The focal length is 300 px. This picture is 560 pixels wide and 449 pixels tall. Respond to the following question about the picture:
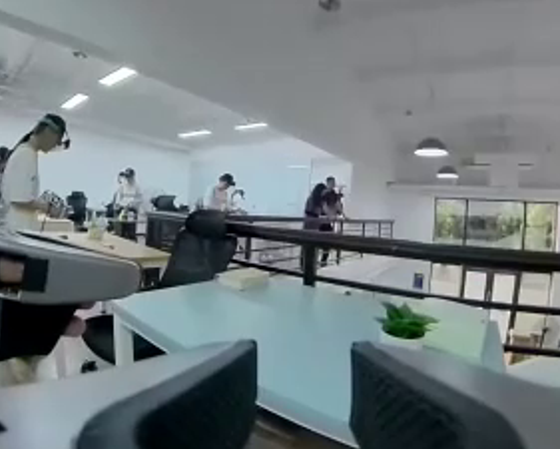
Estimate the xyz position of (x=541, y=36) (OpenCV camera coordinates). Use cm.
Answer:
(334.0, -236.8, 258.6)

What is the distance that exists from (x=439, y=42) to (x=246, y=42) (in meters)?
2.662

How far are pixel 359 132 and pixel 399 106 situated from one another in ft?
3.160

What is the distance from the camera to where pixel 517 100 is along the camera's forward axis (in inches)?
161.37

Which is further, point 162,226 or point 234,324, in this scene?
point 162,226

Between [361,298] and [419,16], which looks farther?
[419,16]

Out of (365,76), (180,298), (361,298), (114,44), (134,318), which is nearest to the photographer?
(134,318)

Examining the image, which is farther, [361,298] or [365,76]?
[365,76]

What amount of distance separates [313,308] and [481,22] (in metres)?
4.006

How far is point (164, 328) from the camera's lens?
2.714 feet

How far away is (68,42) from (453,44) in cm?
441.0

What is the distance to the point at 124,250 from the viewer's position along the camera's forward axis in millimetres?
1979

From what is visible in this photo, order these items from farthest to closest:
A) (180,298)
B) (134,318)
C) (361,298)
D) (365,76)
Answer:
(365,76), (361,298), (180,298), (134,318)

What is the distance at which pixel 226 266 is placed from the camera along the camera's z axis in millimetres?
1602

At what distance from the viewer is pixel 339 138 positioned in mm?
5103

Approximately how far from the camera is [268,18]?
9.777 feet

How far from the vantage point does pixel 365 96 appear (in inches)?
206.92

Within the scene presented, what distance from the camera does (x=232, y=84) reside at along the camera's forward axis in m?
2.905

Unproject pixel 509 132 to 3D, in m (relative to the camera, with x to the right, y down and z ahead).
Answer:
(4.979, -1.933, 5.268)

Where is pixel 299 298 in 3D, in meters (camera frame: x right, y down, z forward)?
(0.082, 0.310, 1.245)

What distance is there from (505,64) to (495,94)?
35.59 inches

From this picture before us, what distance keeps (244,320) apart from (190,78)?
2.335 m

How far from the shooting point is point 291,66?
11.655 ft
